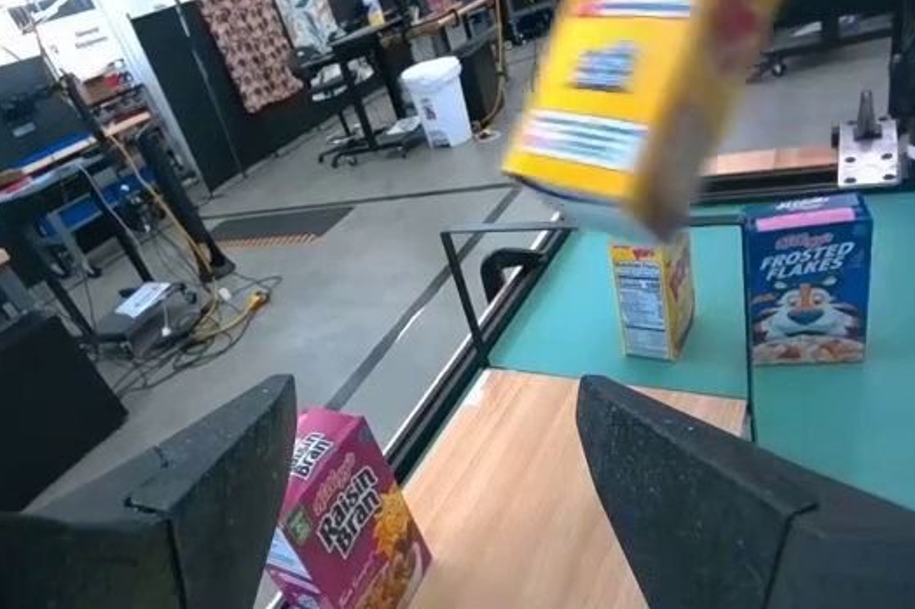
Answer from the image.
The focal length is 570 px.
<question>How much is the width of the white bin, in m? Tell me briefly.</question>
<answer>Around 0.37 metres across.</answer>
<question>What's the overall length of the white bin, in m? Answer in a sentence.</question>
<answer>It measures roughly 0.62 metres.</answer>
